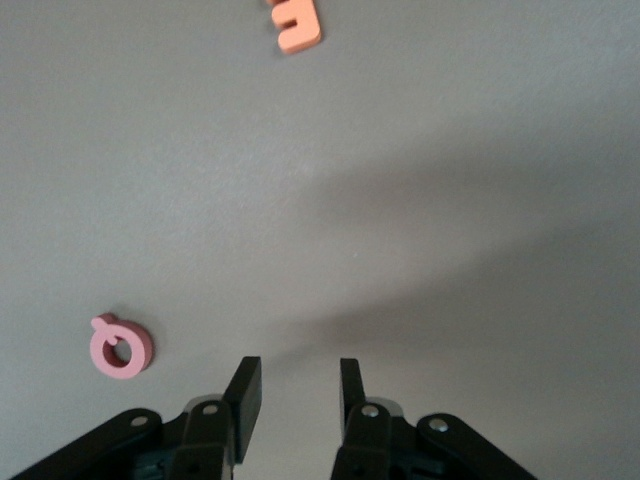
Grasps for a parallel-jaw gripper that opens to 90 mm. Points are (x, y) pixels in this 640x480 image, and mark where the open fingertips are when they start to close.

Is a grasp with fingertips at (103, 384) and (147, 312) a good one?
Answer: Yes

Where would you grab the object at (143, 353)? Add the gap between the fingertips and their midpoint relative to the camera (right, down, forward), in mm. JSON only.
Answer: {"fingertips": [[88, 299], [154, 386]], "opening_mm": 62, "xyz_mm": [-115, 57, 220]}

